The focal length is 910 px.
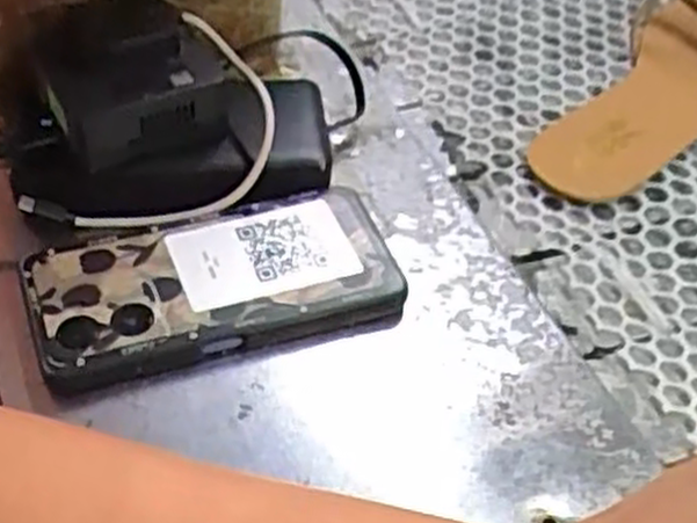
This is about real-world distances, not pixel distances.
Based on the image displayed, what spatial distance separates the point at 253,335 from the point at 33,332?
0.10 m

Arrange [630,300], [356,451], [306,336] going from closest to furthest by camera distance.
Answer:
[356,451] < [306,336] < [630,300]

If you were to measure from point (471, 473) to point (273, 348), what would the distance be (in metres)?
0.10

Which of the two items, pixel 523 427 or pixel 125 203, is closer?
pixel 523 427

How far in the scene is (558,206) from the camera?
51.3 centimetres

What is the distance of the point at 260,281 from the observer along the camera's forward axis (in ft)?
1.34

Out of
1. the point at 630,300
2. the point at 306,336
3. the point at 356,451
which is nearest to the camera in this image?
the point at 356,451

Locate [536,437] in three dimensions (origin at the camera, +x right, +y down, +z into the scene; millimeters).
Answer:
(75, 72, 380)

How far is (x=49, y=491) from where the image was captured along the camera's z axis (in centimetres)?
27.0

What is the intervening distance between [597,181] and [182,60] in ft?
0.77

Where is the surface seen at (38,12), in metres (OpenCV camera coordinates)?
(-0.145, -0.116, 0.431)

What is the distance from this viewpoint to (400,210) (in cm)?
46.7

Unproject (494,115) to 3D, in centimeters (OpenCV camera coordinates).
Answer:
(8.0, -8.0, 56.2)

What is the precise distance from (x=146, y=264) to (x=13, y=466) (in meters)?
0.15

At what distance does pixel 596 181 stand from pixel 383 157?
0.12 metres

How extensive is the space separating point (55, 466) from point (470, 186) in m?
0.31

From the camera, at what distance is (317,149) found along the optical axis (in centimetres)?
45.6

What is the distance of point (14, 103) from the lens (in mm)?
457

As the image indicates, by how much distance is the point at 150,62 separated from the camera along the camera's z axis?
1.394 ft

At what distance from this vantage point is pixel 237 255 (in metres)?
0.42

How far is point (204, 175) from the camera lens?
17.17 inches
